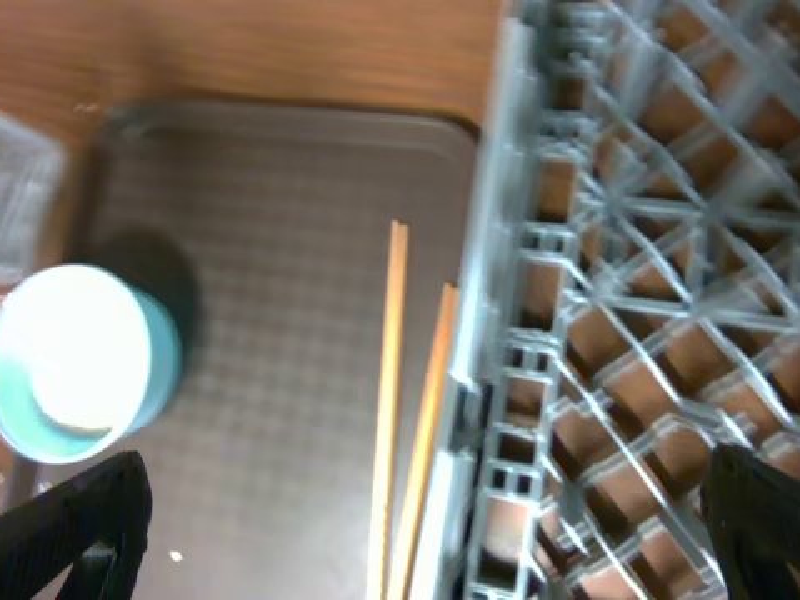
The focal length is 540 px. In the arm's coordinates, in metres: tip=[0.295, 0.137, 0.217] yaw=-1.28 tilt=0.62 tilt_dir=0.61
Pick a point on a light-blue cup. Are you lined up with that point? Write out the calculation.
Light-blue cup: pixel (79, 372)
Spot straight below the gripper: (514, 417)
Offset right in the picture ≈ -0.285 m
Offset up in the picture ≈ 0.025 m
Picture right, in the arm's axes = (cos(yaw), sin(yaw)) = (cos(-1.28), sin(-1.28)) = (0.287, -0.958)
Picture up, in the arm's axes = (-sin(yaw), cos(yaw)) = (0.958, 0.287)
Move = offset right × picture right + offset up × picture up = -0.285 × (0.287, -0.958) + 0.025 × (0.958, 0.287) = (-0.058, 0.280) m
Goal = tip + move = (0.295, 0.137) + (-0.058, 0.280) = (0.237, 0.417) m
Length of the move = √((-0.058)² + 0.280²) = 0.286 m
Lined up (within 0.02 m)? 0.286 ≥ 0.02, so no
